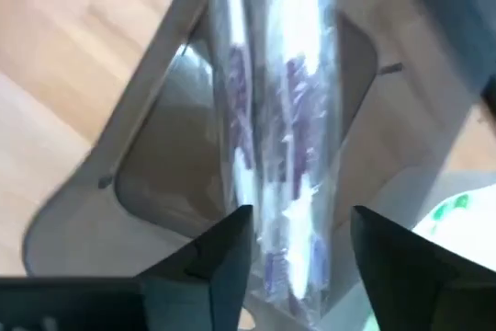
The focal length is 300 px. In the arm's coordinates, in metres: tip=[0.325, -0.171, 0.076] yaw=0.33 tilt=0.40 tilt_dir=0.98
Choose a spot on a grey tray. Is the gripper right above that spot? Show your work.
Grey tray: pixel (155, 175)
Where the gripper would land: (270, 194)
Gap right in the image ≈ -0.055 m
Gap up in the image ≈ 0.005 m
Image right, in the arm's axes = (cos(yaw), sin(yaw)) = (cos(0.33), sin(0.33)) = (0.946, 0.324)
Image up, in the arm's axes = (-sin(yaw), cos(yaw)) = (-0.324, 0.946)
Move = gap right × image right + gap up × image up = -0.055 × (0.946, 0.324) + 0.005 × (-0.324, 0.946) = (-0.054, -0.013) m
Target = tip + move = (0.325, -0.171) + (-0.054, -0.013) = (0.271, -0.184) m
Length of the move = √((-0.054)² + (-0.013)²) = 0.056 m
Lined up (within 0.02 m)? 0.056 ≥ 0.02, so no
